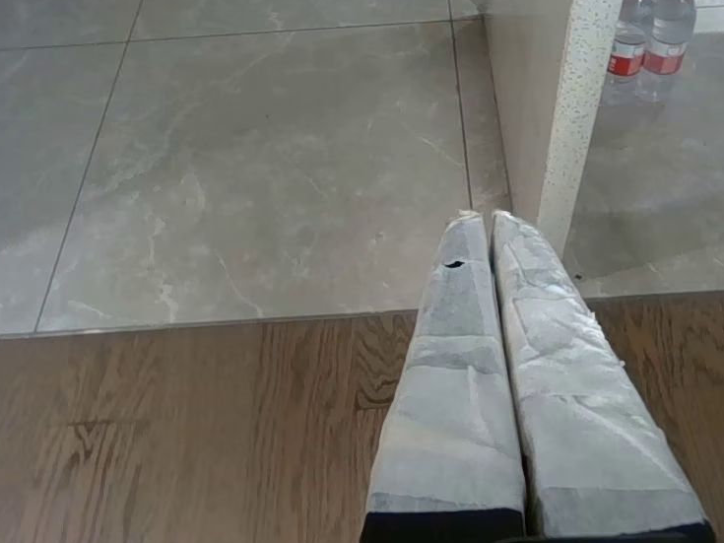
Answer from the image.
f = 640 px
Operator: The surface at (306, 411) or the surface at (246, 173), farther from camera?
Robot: the surface at (246, 173)
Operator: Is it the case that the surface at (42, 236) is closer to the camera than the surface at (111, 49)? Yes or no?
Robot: yes
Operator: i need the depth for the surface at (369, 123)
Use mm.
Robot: 1073 mm
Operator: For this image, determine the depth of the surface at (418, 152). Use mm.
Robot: 1026 mm
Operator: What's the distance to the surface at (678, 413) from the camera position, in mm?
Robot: 754 mm
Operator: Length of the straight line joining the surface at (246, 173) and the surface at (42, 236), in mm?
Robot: 313 mm
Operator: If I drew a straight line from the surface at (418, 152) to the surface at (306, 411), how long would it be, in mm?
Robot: 451 mm
